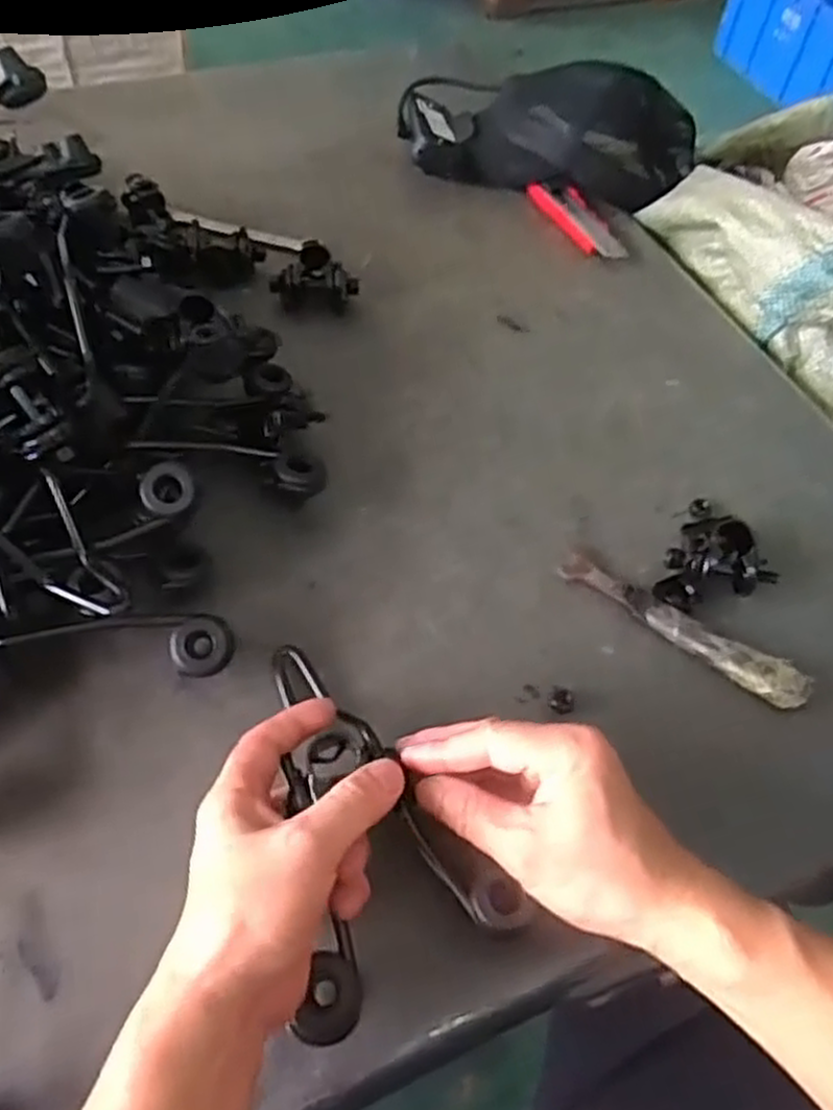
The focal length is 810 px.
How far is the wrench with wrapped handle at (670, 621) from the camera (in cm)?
49.8
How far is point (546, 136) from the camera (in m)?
0.721
